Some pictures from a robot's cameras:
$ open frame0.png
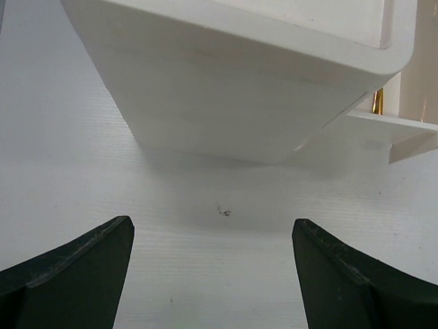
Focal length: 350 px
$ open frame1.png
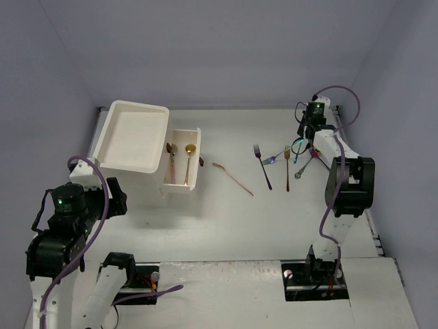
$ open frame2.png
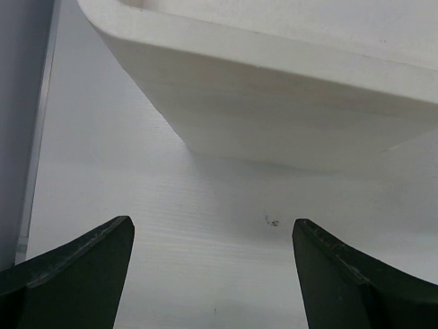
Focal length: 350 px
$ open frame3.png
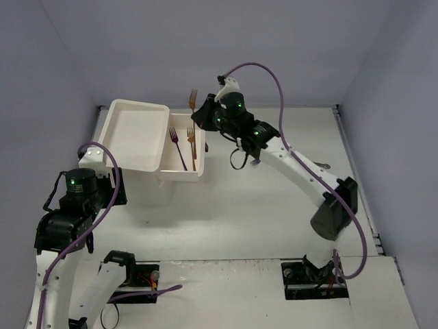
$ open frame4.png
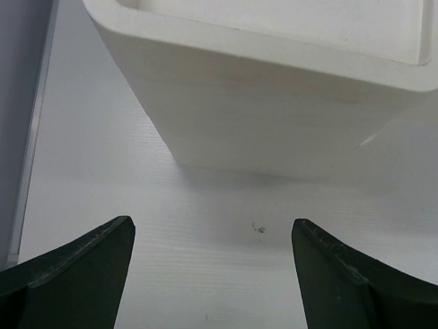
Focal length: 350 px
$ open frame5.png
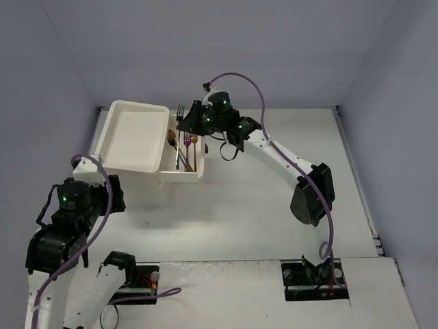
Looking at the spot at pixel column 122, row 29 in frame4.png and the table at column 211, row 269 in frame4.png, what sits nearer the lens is the spot at pixel column 122, row 29 in frame4.png.
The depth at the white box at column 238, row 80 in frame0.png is 217 mm.
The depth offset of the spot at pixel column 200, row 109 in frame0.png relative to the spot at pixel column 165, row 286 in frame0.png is -116 mm.
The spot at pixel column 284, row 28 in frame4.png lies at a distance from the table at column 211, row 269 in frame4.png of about 281 mm.
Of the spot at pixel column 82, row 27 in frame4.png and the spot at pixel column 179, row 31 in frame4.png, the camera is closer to the spot at pixel column 179, row 31 in frame4.png.
